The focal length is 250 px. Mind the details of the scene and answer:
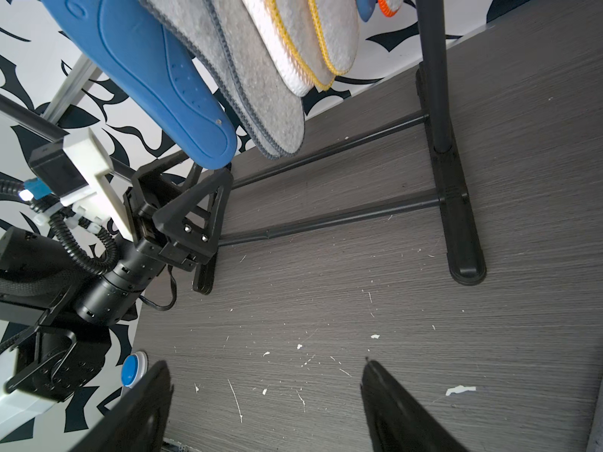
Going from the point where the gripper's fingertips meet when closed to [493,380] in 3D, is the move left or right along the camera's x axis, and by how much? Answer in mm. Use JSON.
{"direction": "right", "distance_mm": 238}

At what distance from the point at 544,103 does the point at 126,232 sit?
1.875 ft

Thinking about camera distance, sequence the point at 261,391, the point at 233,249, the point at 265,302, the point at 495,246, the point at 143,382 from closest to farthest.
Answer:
1. the point at 143,382
2. the point at 495,246
3. the point at 261,391
4. the point at 265,302
5. the point at 233,249

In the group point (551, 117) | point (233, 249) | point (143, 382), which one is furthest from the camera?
point (233, 249)

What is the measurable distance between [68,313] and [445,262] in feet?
1.56

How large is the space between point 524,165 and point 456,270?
17.3 centimetres

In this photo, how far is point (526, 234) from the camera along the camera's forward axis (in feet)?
1.21

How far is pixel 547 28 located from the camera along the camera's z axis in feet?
1.50

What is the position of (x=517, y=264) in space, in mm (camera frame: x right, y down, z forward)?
(273, 46, 362)

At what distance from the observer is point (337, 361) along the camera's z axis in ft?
1.39

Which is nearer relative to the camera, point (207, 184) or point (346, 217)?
point (207, 184)

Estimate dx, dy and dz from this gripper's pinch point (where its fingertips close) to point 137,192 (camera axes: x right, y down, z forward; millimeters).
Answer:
(-155, -83, 143)

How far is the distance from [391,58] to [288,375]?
0.64m

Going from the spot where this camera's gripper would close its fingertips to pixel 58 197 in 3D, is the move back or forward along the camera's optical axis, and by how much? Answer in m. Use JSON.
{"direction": "forward", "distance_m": 0.080}

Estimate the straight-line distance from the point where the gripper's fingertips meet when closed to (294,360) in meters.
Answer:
0.41

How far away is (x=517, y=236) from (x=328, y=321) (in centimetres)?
28.9

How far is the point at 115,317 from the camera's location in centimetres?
24.9

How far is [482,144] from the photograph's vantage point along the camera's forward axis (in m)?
0.44

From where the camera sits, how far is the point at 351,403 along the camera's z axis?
39.1cm

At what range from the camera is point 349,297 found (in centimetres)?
45.0

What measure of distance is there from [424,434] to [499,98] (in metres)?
0.53

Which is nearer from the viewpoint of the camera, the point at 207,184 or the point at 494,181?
the point at 207,184

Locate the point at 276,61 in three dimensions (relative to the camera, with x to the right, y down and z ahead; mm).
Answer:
(-19, -106, 175)

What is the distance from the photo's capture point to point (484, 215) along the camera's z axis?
15.69 inches

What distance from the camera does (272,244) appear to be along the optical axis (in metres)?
0.58

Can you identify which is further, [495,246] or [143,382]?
[495,246]

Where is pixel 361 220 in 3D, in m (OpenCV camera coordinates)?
(0.107, -0.008, 0.489)
